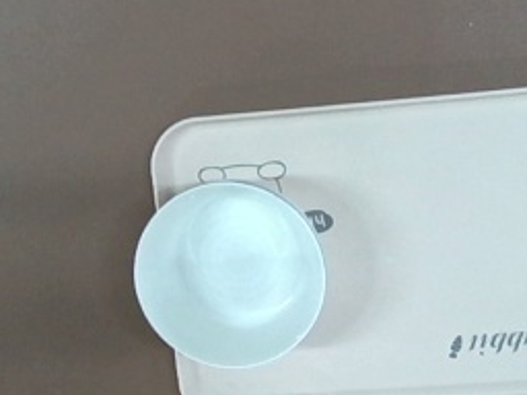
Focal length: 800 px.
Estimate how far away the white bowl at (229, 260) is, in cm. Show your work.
Actual span ~ 12.0 cm
Edge pixels: (134, 274), (324, 274)
Apparent span = 324 - 134 = 190 px
Distance = focal length * actual span / apparent span = 800 * 12.0 / 190 = 50.5 cm
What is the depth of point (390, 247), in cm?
54.1
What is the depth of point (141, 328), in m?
0.568
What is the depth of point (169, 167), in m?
0.544
